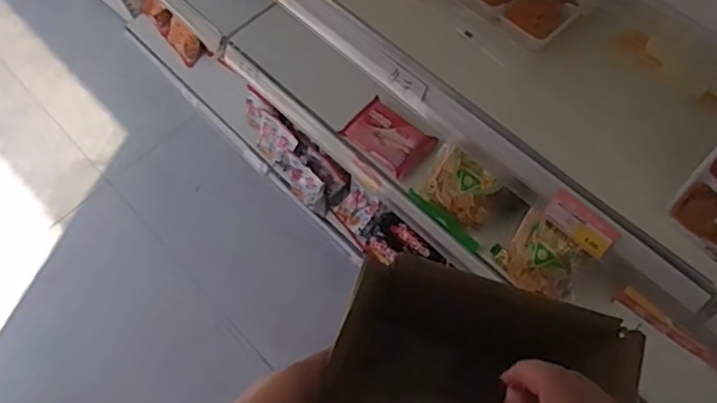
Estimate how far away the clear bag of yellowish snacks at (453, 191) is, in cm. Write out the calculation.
Edges: (408, 188), (480, 246)
True size: about 15.0 cm
Size in the image = sqrt((480 - 408)^2 + (246 - 188)^2) = 92 px
Focal length: about 610 px
Depth = focal length * true size / size in the image = 610 * 15.0 / 92 = 99.5 cm
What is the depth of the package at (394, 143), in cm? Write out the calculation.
Edges: (357, 113), (420, 163)
True size: about 13.9 cm
Size in the image = sqrt((420 - 357)^2 + (163 - 113)^2) = 80 px
Depth = focal length * true size / size in the image = 610 * 13.9 / 80 = 106.0 cm
